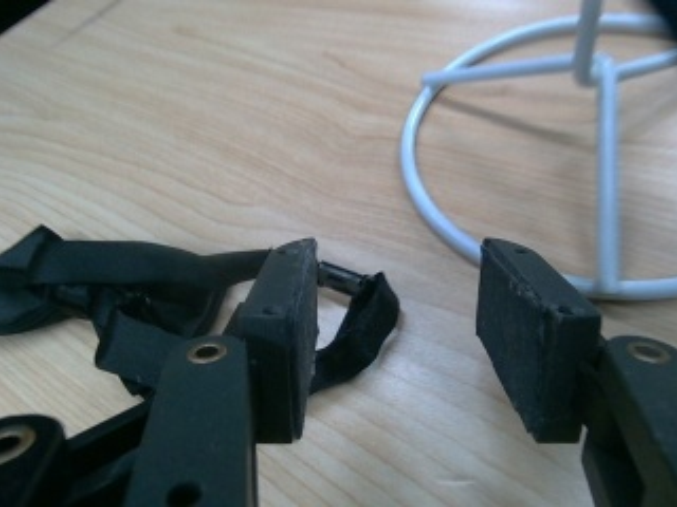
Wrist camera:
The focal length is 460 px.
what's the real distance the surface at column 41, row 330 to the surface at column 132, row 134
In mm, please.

107

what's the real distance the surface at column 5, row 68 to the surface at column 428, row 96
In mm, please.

299

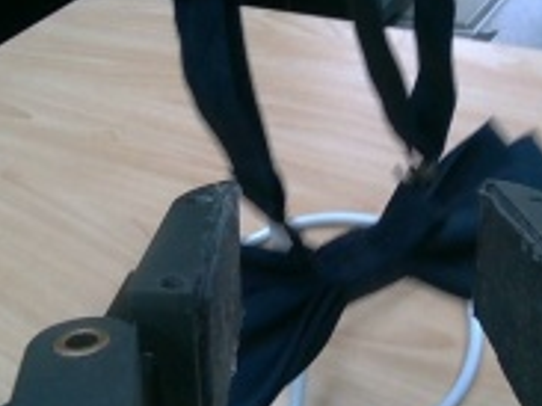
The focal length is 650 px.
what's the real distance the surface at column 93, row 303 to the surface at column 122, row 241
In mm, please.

42

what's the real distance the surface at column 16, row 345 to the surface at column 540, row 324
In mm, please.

287

